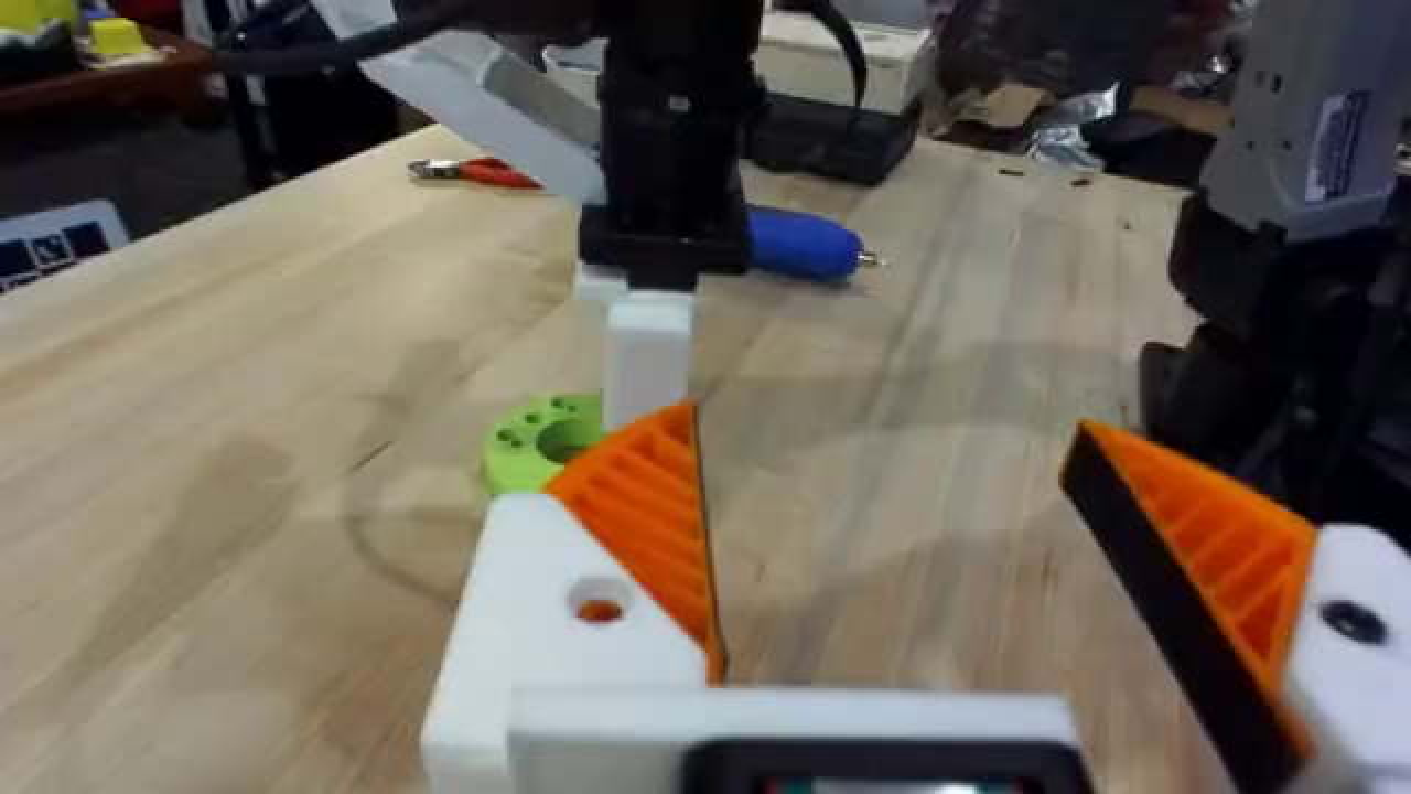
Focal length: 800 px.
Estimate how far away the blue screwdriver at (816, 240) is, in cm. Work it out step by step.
Physical size: about 4.5 cm
Endpoints: (809, 277), (821, 217)
Apparent size = sqrt((821 - 809)^2 + (277 - 217)^2) = 61 px
Depth = focal length * physical size / apparent size = 800 * 4.5 / 61 = 59.0 cm
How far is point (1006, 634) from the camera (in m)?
0.36
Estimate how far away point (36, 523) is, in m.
0.37
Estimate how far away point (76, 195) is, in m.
2.67
